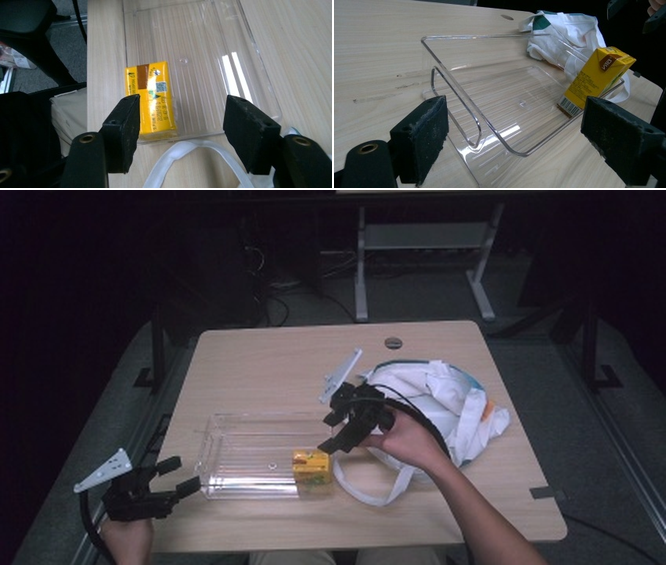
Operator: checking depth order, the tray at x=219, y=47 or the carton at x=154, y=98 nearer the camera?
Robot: carton
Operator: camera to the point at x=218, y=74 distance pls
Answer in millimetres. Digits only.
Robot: 270
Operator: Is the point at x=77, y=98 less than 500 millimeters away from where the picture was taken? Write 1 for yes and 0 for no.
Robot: 1
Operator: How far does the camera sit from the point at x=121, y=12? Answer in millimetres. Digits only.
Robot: 329
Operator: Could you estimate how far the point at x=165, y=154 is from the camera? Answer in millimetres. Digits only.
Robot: 221
